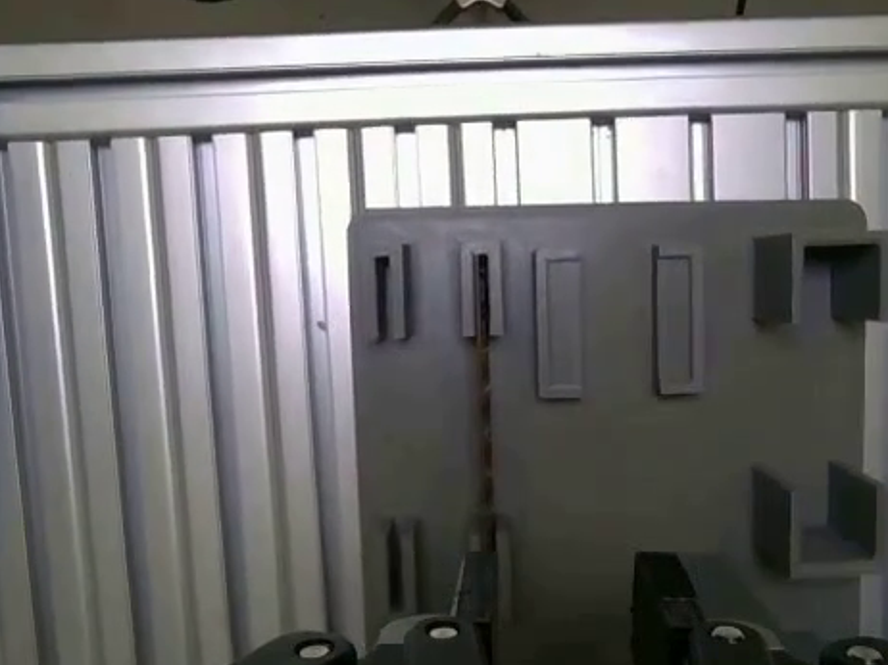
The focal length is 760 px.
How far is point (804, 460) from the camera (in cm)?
31.0
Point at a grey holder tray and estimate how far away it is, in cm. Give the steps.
Location: (677, 344)
Endpoints: (360, 471), (859, 457)
Size in pixels = sqrt((859 - 360)^2 + (471 - 457)^2) = 499 px
Actual size: about 20.4 cm
Distance from the camera = focal length * actual size / size in pixels = 760 * 20.4 / 499 = 31.1 cm
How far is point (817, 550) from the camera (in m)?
0.29
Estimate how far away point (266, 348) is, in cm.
30.5
